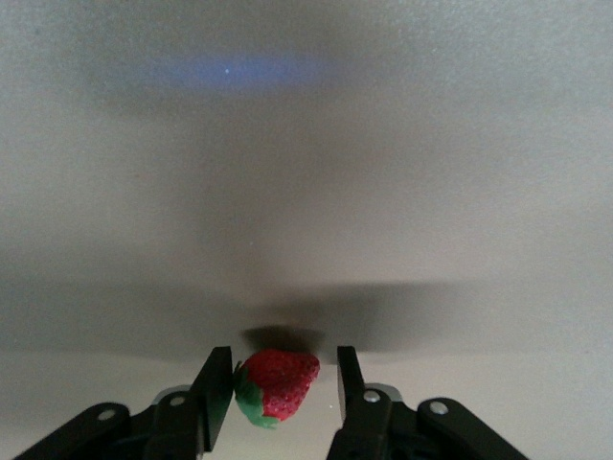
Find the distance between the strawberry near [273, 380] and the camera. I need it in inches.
5.8 inches from the camera.
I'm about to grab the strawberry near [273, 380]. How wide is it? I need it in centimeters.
The strawberry near [273, 380]: about 3.0 centimeters.
